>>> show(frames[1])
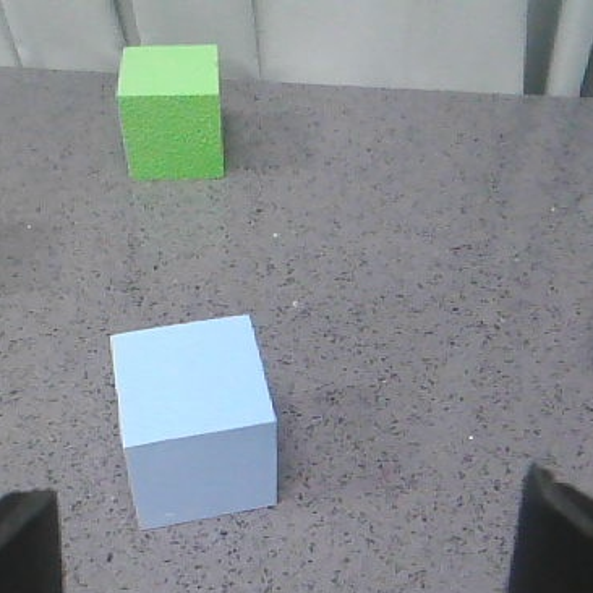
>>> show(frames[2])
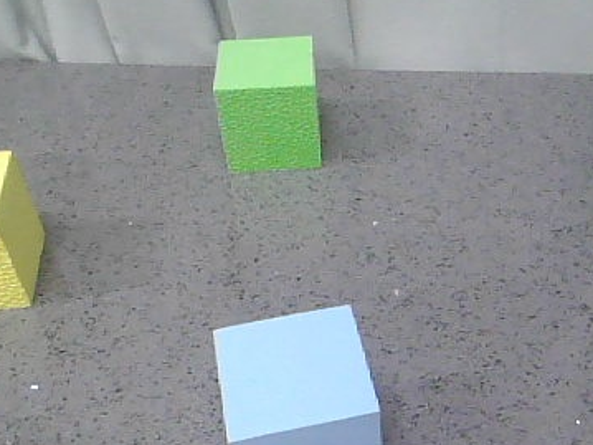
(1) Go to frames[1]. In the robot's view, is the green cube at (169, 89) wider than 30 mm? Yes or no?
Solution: Yes.
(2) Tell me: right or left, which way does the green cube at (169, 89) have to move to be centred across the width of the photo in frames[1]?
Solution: Right.
